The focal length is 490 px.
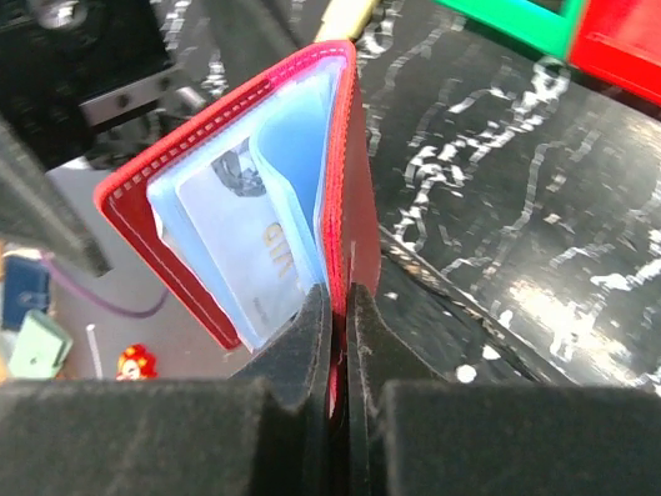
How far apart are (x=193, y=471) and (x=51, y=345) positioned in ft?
2.561

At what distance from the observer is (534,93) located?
36.7 centimetres

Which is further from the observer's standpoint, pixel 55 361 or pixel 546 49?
pixel 55 361

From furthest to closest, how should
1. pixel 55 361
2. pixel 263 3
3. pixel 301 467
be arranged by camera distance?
pixel 55 361
pixel 263 3
pixel 301 467

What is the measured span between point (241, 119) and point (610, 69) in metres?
0.276

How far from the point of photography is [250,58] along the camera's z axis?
0.191 m

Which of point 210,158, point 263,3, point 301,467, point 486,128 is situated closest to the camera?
point 301,467

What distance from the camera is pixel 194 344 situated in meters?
0.583

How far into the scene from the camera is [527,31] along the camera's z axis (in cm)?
33.5

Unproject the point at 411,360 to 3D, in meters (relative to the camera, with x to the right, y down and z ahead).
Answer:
(0.015, 0.020, 0.089)

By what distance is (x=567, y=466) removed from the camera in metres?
0.030

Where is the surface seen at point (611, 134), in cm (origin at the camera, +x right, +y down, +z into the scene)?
(20.2, -8.1, 34.0)

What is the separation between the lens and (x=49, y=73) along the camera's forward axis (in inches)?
7.07

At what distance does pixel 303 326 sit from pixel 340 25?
385 mm

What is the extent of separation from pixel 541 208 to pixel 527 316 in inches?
3.34

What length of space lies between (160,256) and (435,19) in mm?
346

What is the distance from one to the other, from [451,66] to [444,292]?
19.1 centimetres

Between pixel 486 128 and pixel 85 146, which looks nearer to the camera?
pixel 85 146

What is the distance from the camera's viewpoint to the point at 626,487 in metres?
0.029

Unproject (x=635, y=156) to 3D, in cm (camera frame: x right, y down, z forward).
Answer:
(21.4, -6.4, 33.2)

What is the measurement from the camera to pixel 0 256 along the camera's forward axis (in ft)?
2.625

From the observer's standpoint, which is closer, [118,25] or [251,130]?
[251,130]

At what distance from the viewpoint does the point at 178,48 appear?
57.9 centimetres
